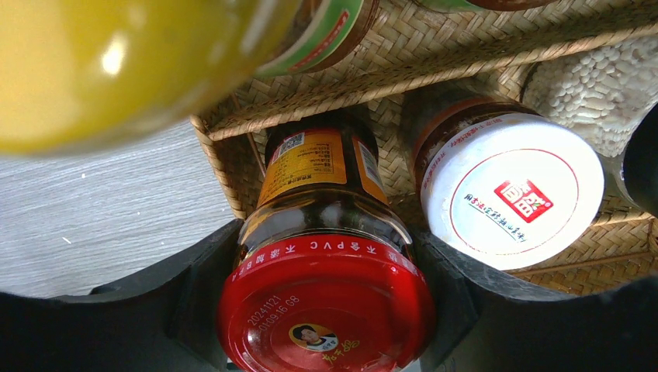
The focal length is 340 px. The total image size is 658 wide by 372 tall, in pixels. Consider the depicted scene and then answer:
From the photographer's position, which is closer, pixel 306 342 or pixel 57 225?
pixel 306 342

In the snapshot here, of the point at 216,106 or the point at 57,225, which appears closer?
the point at 216,106

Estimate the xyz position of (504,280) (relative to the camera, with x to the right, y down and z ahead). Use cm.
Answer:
(4.3, 2.3, 8.2)

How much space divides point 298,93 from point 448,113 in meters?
0.092

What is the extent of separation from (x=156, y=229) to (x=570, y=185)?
26.3 cm

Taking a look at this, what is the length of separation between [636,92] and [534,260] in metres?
0.092

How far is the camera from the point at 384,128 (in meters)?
0.208

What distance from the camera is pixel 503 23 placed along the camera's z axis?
0.582 feet

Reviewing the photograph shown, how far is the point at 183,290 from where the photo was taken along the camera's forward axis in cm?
8.6

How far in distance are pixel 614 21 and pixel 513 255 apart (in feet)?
0.377

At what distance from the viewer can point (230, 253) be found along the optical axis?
0.399ft

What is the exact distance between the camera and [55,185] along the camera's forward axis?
247 mm

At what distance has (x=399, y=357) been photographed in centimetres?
9.4

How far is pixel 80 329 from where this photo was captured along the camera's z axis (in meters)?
0.051

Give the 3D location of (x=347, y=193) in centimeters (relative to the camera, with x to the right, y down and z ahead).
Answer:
(0.6, 0.2, 11.1)

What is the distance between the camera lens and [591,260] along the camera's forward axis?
0.239 m

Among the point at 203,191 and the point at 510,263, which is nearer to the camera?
the point at 510,263

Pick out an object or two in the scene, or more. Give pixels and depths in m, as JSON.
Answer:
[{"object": "red-lidded jar", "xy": [326, 310], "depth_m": 0.085}, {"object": "white-lidded jar", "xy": [511, 191], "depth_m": 0.117}]
